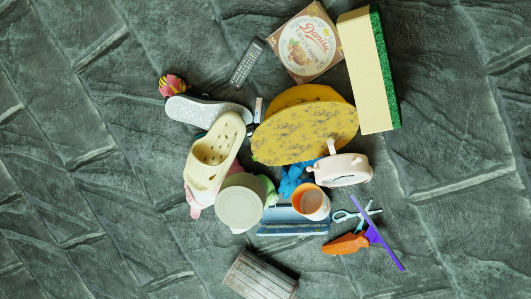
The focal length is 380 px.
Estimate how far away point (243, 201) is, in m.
0.933
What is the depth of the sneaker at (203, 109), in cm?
101.4
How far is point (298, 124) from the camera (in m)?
0.839
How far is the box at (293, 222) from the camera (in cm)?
105.1
